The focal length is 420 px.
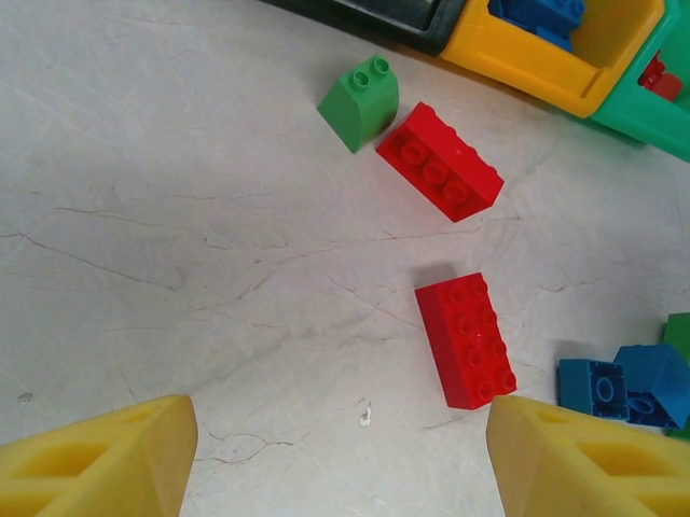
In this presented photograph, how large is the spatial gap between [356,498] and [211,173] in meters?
0.162

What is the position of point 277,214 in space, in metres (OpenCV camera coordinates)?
(-0.030, -0.022, 0.205)

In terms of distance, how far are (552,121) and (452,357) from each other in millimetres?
207

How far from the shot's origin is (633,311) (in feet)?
0.977

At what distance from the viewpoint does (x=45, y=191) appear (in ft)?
0.548

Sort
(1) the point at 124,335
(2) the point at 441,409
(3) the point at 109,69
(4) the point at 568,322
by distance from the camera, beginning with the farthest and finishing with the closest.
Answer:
(4) the point at 568,322 → (2) the point at 441,409 → (3) the point at 109,69 → (1) the point at 124,335

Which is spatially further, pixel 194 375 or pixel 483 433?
pixel 483 433

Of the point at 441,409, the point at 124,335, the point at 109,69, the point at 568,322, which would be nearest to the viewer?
the point at 124,335

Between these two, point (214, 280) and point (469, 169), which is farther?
point (469, 169)

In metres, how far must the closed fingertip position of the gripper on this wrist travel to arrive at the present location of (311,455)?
0.107

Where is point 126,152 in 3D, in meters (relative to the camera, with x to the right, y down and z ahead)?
(-0.092, -0.047, 0.183)

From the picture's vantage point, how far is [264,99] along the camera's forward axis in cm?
21.6

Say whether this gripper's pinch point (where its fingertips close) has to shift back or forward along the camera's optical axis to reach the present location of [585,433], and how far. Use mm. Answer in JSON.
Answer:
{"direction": "back", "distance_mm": 21}

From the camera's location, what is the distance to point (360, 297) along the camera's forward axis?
0.213 m

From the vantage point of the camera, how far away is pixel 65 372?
0.156 m

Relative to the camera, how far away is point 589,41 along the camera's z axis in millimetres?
278

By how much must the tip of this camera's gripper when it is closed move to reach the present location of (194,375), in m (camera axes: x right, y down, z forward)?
(-0.060, 0.012, 0.081)

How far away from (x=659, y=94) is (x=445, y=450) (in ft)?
1.014

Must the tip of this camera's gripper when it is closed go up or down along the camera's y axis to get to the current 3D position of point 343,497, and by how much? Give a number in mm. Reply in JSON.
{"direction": "down", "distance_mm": 70}

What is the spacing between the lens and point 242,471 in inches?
6.81

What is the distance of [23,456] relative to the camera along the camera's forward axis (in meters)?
0.065

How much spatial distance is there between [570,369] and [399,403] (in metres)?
0.112

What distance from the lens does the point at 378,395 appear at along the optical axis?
0.205 metres

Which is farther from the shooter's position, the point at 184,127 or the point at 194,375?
the point at 184,127

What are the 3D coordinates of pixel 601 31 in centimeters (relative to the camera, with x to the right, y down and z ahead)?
(17.0, -14.8, 27.1)

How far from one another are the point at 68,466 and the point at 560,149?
0.333m

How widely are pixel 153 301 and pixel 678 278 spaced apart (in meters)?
0.377
